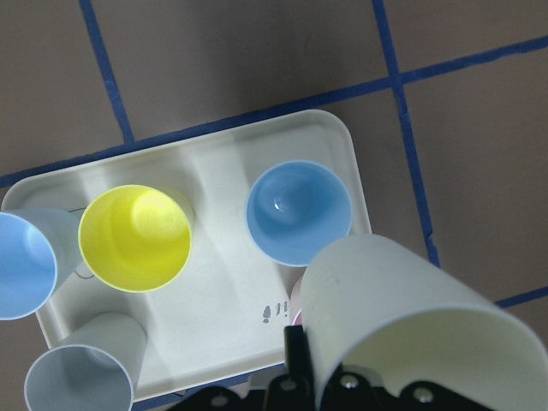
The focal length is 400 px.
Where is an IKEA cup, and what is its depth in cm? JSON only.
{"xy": [35, 270], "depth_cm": 33.8}
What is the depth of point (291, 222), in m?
0.353
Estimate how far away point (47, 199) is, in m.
0.344
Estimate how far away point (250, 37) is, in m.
0.339
